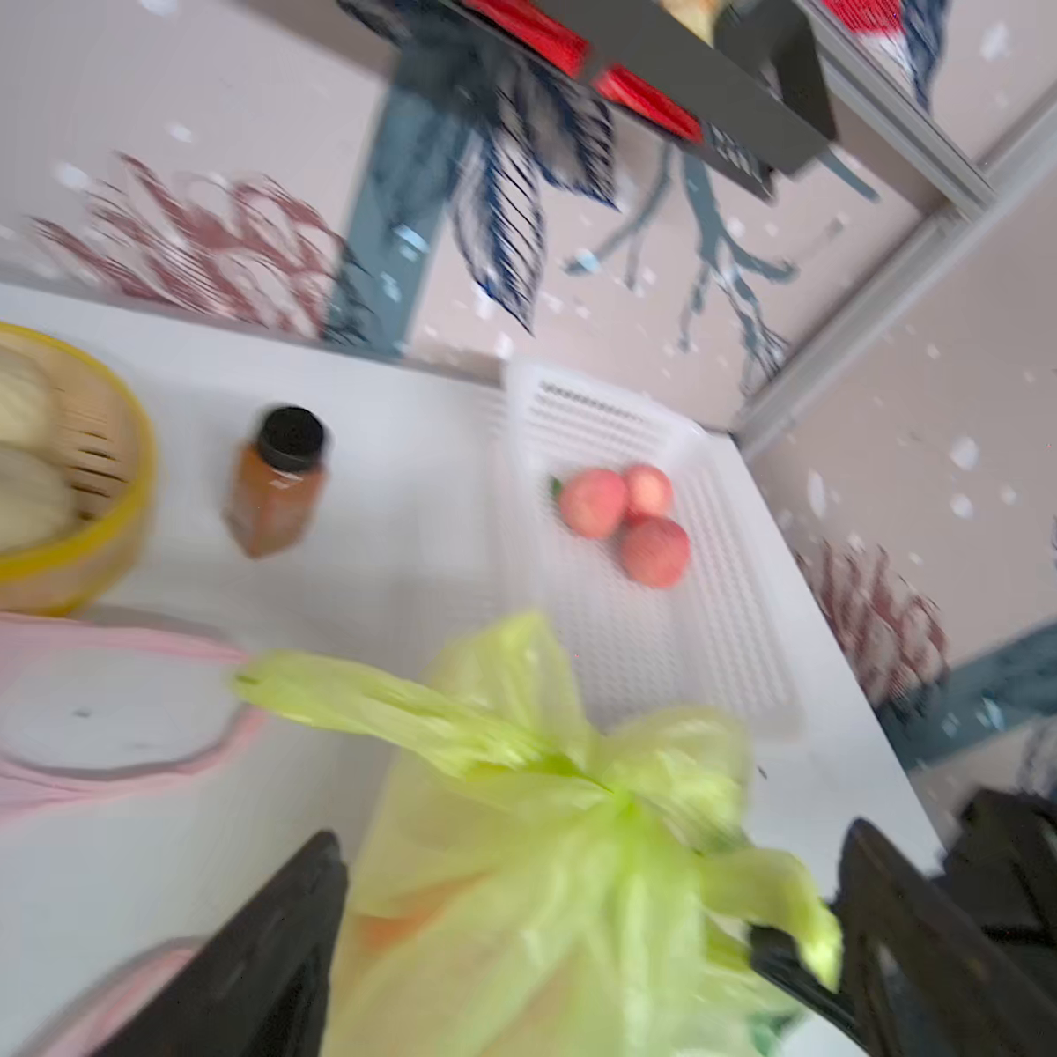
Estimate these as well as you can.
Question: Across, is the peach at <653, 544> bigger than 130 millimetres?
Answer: no

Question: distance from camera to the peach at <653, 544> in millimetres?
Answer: 583 millimetres.

